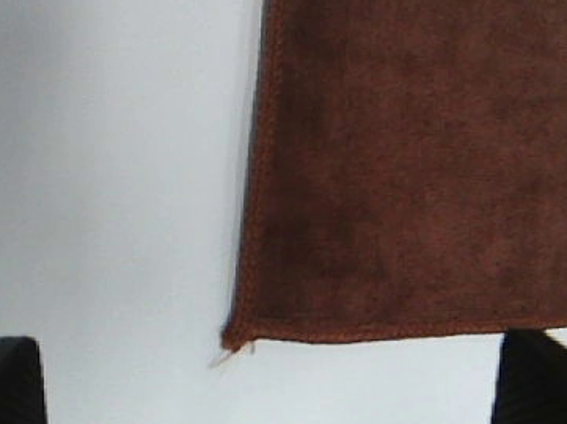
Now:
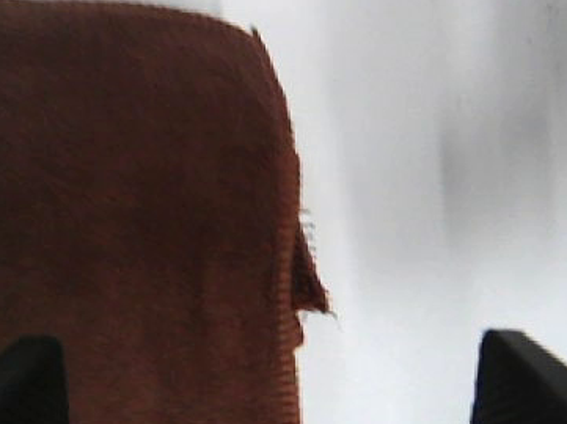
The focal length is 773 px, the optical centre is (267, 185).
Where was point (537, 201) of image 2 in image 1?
out of view
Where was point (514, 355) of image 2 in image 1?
on the gripper
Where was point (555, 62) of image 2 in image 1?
out of view
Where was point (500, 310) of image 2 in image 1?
out of view
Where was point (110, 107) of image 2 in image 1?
out of view
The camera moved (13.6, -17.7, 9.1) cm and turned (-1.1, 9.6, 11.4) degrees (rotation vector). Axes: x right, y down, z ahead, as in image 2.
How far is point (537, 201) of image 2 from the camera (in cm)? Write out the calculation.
Match in image 1: out of view, so can't triangulate
Estimated depth ≈ 34.0 cm
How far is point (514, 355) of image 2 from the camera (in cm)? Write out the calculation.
Match in image 1: it moves with the camera, so can't triangulate
Estimated depth ≈ 10.7 cm
